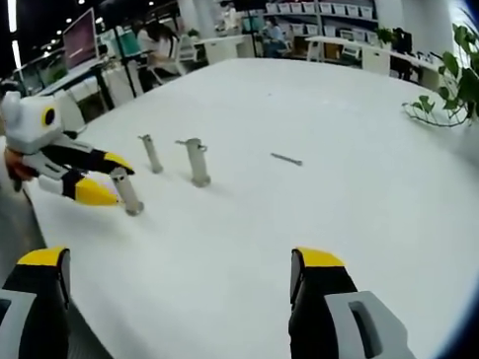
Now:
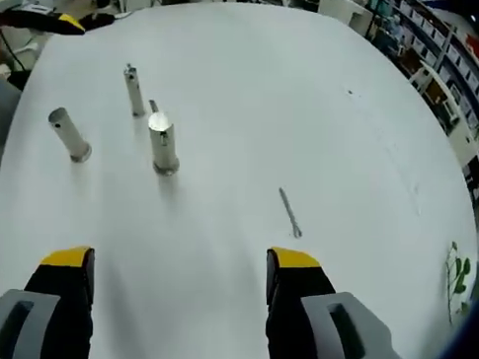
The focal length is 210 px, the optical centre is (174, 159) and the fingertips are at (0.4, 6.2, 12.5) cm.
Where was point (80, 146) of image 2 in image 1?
[134, 203]
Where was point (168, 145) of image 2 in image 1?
[204, 151]
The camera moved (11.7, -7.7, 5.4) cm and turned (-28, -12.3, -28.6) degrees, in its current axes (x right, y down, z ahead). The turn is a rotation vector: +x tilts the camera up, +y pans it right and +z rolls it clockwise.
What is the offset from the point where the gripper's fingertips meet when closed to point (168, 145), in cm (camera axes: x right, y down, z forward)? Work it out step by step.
In image 1: (204, 151)
Lens distortion: small
Without the rotation = (204, 151) rotated by (28, 12.3, 28.6) degrees = (288, 70)
Disparity in x = 288 - 168 = 120 px
Pixels from centre = 288 - 174 = 114 px
Depth = (focal length · move right - pixels from centre · move ahead) / disparity = (210 · 11.7 - 114 · 5.4) / 120 = (2457 - 615.6) / 120 = 1841.4 / 120 = 15.3 cm
Right of the camera = (x - centre x) · depth / focal length = (168 - 174) · 15.3 / 210 = -0.4 cm
Down from the camera = (y - centre y) · depth / focal length = (145 - 159) · 15.3 / 210 = -1.0 cm
Offset = (right, down, depth) - fingertips = (-0.4, -1.0, 15.3) - (0.4, 6.2, 12.5) = (-0.8, -7.2, 2.8) cm
Would the fingertips close on that exact spot? no
